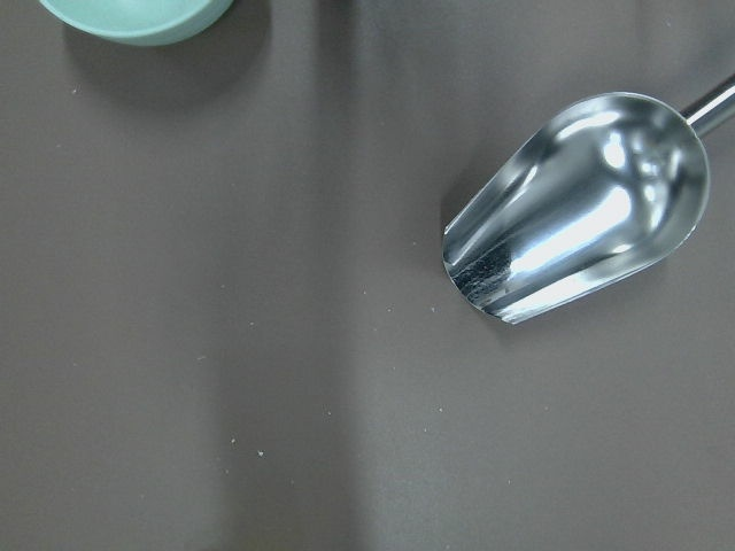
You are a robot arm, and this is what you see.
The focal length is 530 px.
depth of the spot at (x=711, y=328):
12.7 in
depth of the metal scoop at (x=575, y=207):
11.9 in
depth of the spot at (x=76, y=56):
13.1 in
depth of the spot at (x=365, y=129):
12.9 in
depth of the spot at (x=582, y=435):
12.9 in
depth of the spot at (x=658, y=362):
12.8 in
